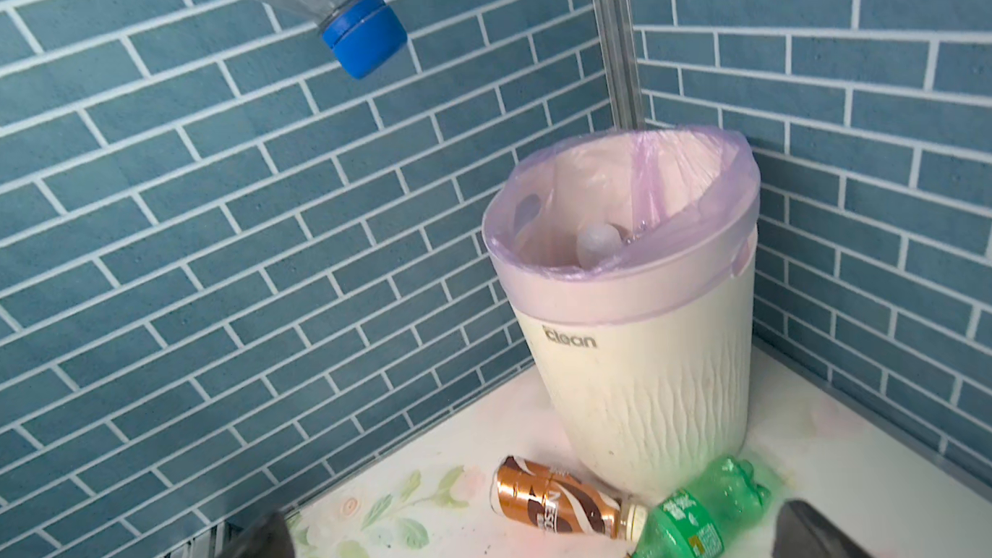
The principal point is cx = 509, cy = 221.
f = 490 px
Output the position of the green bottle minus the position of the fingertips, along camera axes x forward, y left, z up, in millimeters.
(363, -172, -175)

